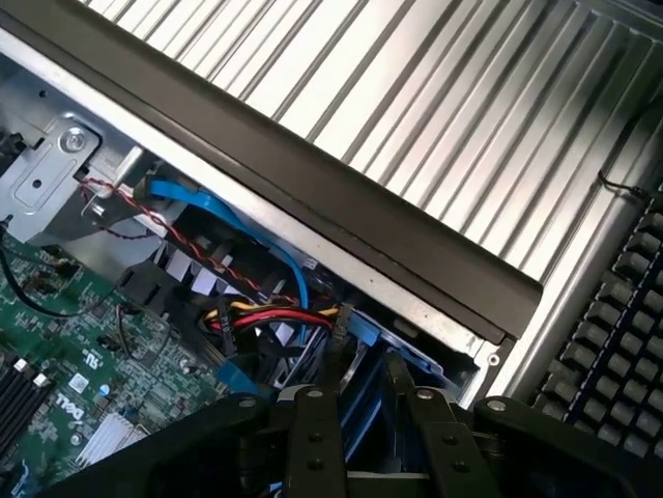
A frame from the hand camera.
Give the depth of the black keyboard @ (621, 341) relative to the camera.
11.9 inches

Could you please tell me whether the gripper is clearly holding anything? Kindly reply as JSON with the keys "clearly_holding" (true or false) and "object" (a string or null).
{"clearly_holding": false, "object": null}

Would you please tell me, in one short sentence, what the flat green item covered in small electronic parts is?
It is a computer circuit board.

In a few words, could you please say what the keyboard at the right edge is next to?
A ridged, silvery metal surface

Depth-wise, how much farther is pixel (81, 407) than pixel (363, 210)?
5.4 inches

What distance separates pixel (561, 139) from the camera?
14.8 inches

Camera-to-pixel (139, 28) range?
16.2 inches

